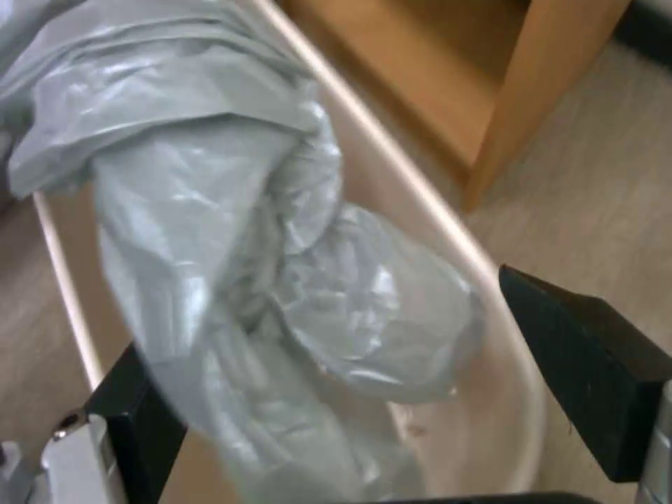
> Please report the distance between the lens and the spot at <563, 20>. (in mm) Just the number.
298
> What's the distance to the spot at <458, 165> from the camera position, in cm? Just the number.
41.6
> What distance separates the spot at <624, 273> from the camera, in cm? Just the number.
41.3
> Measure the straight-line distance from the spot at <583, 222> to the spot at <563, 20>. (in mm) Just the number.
219
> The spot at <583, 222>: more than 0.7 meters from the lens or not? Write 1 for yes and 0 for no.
0
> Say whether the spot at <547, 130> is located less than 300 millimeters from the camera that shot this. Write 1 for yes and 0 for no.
0
